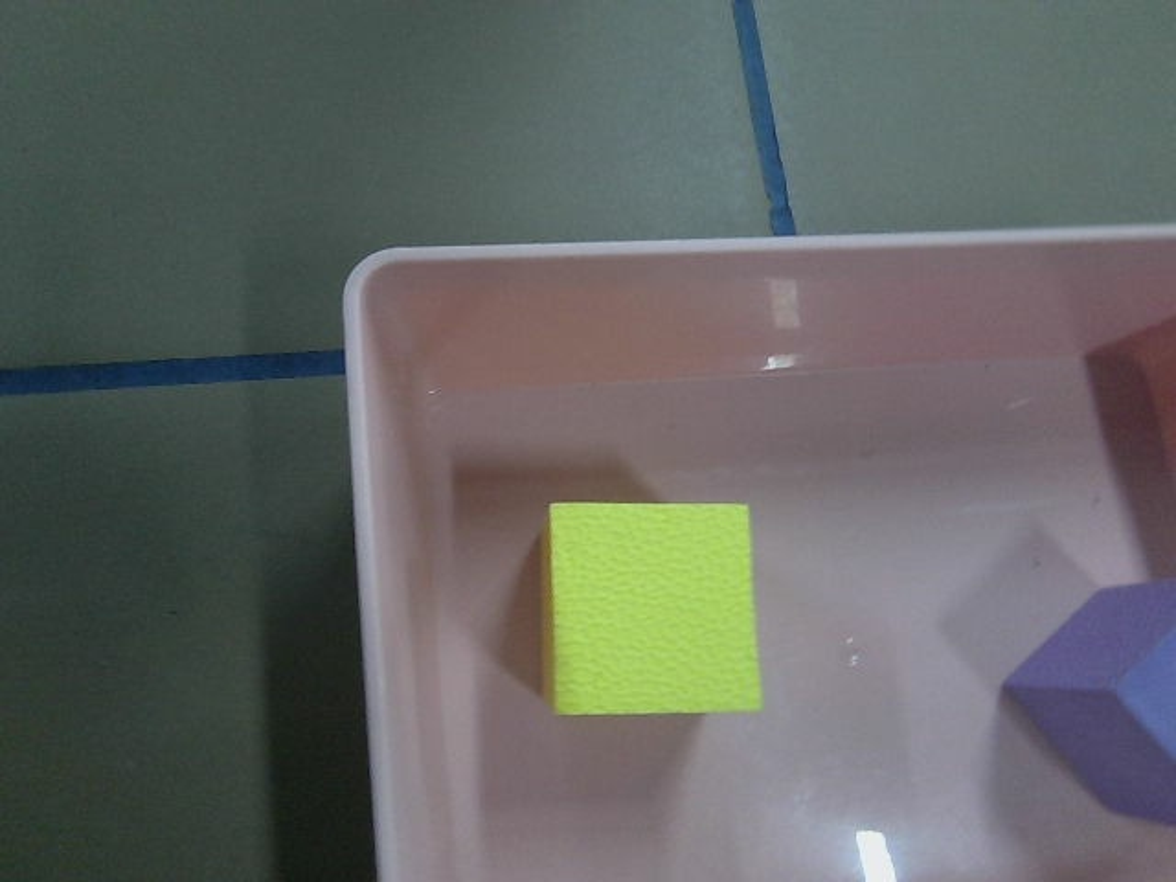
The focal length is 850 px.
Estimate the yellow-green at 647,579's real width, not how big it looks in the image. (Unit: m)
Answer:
0.063 m.
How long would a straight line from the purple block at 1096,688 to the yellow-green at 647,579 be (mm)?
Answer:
152 mm.
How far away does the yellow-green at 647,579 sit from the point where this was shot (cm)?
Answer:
25.5 cm.
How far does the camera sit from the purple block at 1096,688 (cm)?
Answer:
27.4 cm.
